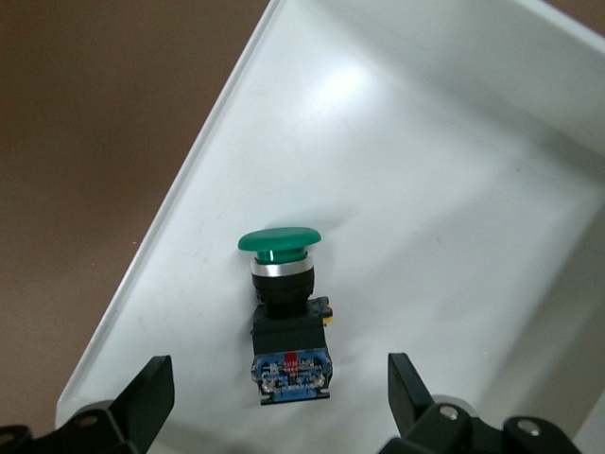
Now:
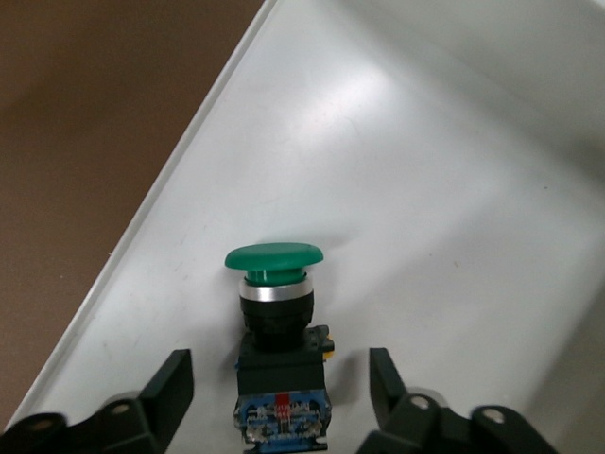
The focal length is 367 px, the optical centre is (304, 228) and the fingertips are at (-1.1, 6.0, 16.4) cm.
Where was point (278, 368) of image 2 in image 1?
[286, 331]
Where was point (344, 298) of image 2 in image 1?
[341, 272]
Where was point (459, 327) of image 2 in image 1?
[444, 296]
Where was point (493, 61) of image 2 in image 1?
[467, 62]
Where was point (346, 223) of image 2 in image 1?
[341, 208]
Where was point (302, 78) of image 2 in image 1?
[298, 81]
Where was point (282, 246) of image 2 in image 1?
[285, 230]
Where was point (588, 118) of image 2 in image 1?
[555, 112]
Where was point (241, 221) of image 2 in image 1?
[250, 210]
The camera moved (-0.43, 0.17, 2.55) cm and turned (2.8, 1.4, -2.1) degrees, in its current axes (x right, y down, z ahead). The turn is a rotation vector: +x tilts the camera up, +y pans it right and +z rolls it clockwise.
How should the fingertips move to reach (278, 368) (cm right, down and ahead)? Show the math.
Match in image 1: (286, 331)
Lens distortion: small
With the camera's turn undone = (286, 331) rotated by (-2.8, -1.4, 2.1) degrees = (272, 350)
Disparity in y = 350 - 368 = -18 px
Pixels from centre = 350 - 228 = 122 px
Depth = (focal length × move down - pixels from centre × move ahead) / disparity = (367 × 0.17 - 122 × 2.55) / (-18) = (62.39 - 311.1) / (-18) = -248.71 / (-18) = 13.8 cm
Right of the camera = (x - centre x) × depth / focal length = (278 - 304) × 13.8 / 367 = -1.0 cm
Down from the camera = (y - centre y) × depth / focal length = (368 - 228) × 13.8 / 367 = 5.3 cm
Offset = (right, down, depth) - fingertips = (-1.0, 5.3, 13.8) - (-1.1, 6.0, 16.4) = (0.1, -0.7, -2.6) cm
Between the fingers? yes
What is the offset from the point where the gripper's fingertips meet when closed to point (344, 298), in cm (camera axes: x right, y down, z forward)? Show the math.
Match in image 1: (341, 272)
Lens distortion: small
With the camera's turn undone = (341, 272) rotated by (-2.8, -1.4, 2.1) degrees = (330, 291)
Disparity in x = 330 - 344 = -14 px
Pixels from centre = 330 - 304 = 26 px
Depth = (focal length × move right - pixels from centre × move ahead) / disparity = (367 × (-0.43) - 26 × 2.55) / (-14) = (-157.81 - 66.3) / (-14) = -224.11 / (-14) = 16.0 cm
Right of the camera = (x - centre x) × depth / focal length = (344 - 304) × 16.0 / 367 = 1.7 cm
Down from the camera = (y - centre y) × depth / focal length = (298 - 228) × 16.0 / 367 = 3.1 cm
Offset = (right, down, depth) - fingertips = (1.7, 3.1, 16.0) - (-1.1, 6.0, 16.4) = (2.8, -2.9, -0.4) cm
Between the fingers? no
